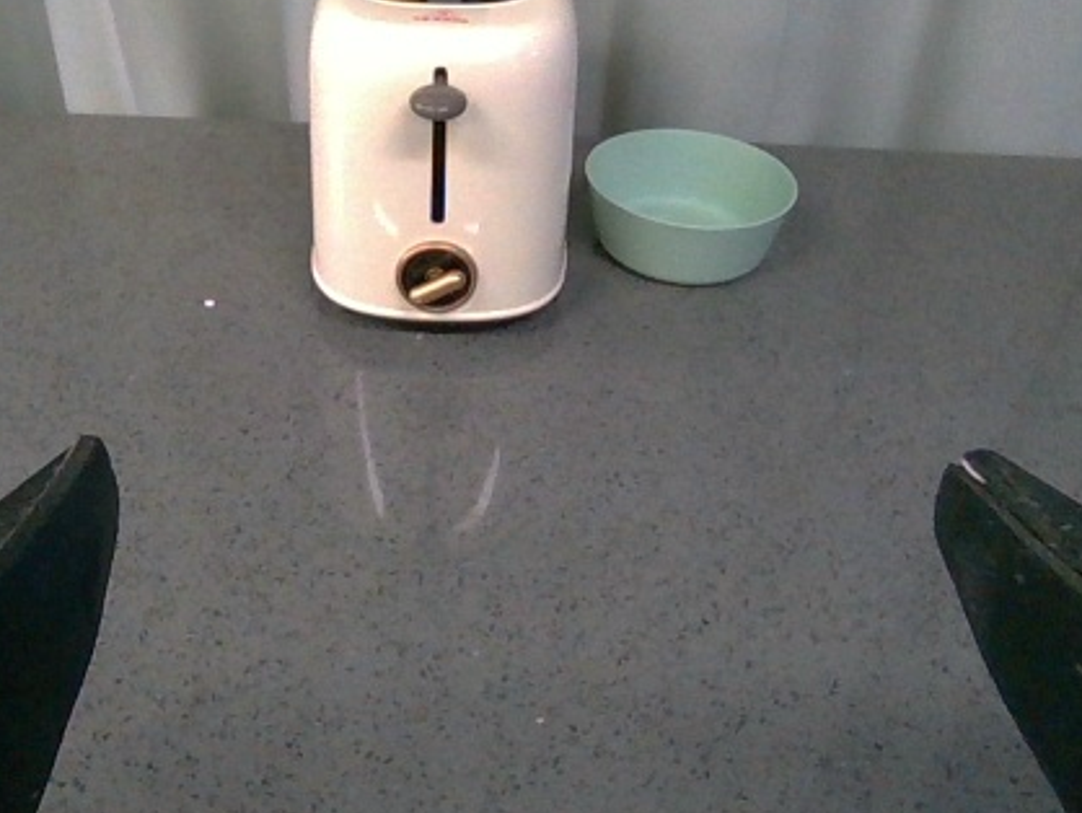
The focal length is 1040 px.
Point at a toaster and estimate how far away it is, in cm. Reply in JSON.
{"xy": [441, 107], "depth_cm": 43.5}
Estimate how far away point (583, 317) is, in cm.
55.4
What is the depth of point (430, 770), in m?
0.332
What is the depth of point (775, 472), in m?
0.453
